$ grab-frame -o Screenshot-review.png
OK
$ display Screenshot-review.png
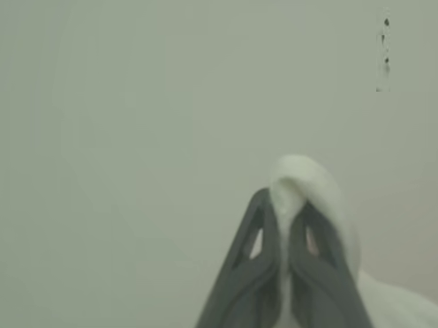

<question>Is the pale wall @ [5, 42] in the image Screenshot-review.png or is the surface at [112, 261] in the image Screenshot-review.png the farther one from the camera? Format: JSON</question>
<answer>{"result": "pale wall @ [5, 42] in the image Screenshot-review.png"}</answer>
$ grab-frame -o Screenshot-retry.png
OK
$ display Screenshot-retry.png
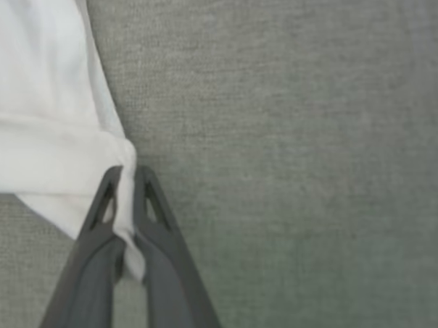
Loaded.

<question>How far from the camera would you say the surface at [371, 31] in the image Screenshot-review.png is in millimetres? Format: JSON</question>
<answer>{"result_mm": 362}</answer>
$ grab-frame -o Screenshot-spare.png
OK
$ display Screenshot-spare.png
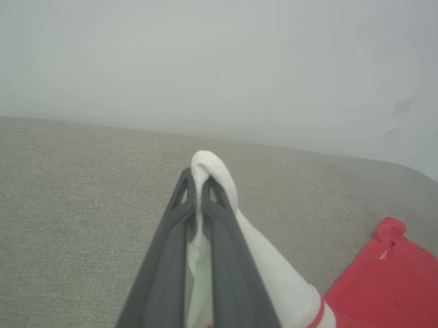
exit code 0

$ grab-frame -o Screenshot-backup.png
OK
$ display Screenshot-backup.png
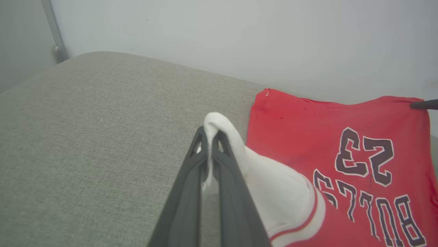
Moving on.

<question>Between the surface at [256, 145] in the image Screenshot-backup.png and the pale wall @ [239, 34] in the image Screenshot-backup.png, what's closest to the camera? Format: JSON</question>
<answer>{"result": "surface at [256, 145] in the image Screenshot-backup.png"}</answer>
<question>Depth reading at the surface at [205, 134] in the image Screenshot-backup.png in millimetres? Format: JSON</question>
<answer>{"result_mm": 89}</answer>
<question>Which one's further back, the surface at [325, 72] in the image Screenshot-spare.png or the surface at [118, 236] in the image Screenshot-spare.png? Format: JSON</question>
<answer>{"result": "surface at [325, 72] in the image Screenshot-spare.png"}</answer>
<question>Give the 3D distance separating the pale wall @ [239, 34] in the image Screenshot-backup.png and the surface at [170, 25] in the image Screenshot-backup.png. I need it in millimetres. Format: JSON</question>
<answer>{"result_mm": 231}</answer>
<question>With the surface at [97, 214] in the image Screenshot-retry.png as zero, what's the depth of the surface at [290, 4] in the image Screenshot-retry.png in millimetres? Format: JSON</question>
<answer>{"result_mm": 51}</answer>
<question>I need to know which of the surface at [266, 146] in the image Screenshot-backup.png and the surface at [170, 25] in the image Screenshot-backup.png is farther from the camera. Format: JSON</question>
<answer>{"result": "surface at [170, 25] in the image Screenshot-backup.png"}</answer>
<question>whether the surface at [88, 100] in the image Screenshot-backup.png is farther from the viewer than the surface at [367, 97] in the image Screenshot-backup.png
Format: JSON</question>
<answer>{"result": false}</answer>
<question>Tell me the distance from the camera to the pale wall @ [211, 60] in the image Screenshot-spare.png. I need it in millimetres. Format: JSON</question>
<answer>{"result_mm": 539}</answer>
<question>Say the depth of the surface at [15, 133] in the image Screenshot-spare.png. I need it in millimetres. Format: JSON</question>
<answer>{"result_mm": 348}</answer>
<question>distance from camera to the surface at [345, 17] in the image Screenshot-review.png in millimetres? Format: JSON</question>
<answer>{"result_mm": 360}</answer>
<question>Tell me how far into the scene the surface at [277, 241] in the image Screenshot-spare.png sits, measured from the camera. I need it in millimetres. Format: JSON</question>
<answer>{"result_mm": 277}</answer>
